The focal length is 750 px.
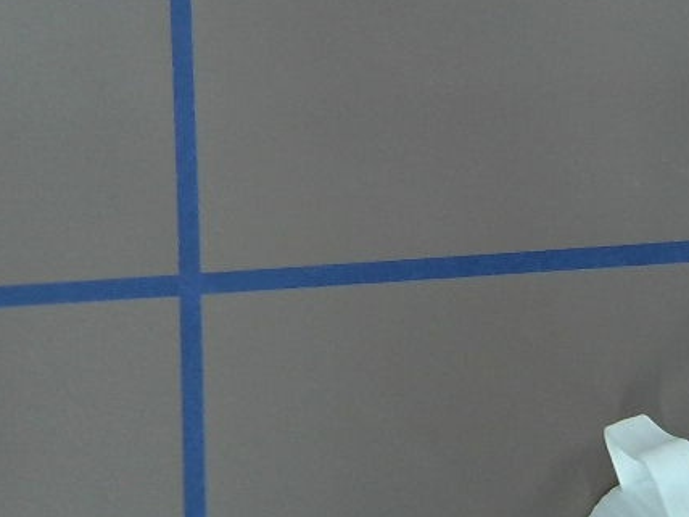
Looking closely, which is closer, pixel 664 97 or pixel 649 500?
pixel 649 500

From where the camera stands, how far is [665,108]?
1.087ft

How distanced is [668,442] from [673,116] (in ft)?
0.499

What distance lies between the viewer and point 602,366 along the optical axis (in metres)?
0.331

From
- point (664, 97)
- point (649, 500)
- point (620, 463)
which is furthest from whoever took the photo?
point (664, 97)

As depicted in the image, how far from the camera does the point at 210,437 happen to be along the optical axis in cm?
34.7

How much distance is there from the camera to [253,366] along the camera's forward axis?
346 millimetres

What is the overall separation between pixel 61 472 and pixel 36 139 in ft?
0.501

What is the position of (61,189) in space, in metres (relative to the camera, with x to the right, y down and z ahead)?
(-0.131, -0.032, 0.358)

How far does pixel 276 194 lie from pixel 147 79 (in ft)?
0.268

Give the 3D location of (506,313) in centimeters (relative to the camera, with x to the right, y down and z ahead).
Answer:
(7.3, 2.5, 33.6)

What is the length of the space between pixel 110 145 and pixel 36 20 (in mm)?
71

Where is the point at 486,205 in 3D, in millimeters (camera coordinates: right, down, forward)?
(65, -24, 338)

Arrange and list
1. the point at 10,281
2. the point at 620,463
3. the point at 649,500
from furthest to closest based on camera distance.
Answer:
the point at 10,281
the point at 620,463
the point at 649,500

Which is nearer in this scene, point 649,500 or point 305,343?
point 649,500

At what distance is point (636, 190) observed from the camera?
1.088 feet

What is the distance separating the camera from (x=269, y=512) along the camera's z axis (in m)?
0.343

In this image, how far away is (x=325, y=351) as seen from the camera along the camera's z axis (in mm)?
343

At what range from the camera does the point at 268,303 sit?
13.66 inches

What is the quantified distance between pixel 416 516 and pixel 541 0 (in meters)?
0.242

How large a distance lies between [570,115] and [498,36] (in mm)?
50

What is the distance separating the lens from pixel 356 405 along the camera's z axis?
34.1 centimetres

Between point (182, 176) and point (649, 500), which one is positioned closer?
point (649, 500)
